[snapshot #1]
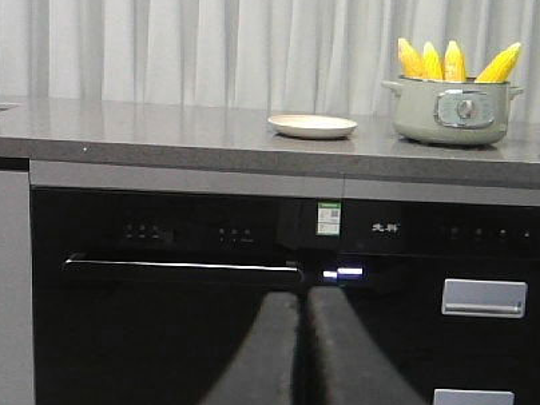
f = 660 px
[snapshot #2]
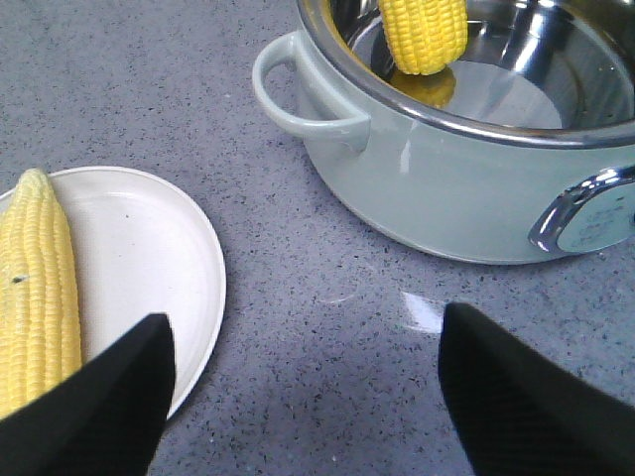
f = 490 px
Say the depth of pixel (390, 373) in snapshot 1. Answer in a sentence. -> Pixel (390, 373) in snapshot 1 sits about 0.09m away.
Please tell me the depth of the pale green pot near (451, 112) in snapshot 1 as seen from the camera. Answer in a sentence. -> The camera is 1.29m from the pale green pot near (451, 112) in snapshot 1.
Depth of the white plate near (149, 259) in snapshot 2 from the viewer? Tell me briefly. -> Depth: 0.33m.
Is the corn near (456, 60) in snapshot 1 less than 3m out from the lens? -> Yep
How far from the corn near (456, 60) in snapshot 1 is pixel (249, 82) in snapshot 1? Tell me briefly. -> Around 0.60m.
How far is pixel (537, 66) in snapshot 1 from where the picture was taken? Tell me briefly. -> Estimated at 1.80m.
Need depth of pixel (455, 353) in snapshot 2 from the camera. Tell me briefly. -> Maybe 0.11m.
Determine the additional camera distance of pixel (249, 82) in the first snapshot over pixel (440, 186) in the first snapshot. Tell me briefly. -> by 0.58m
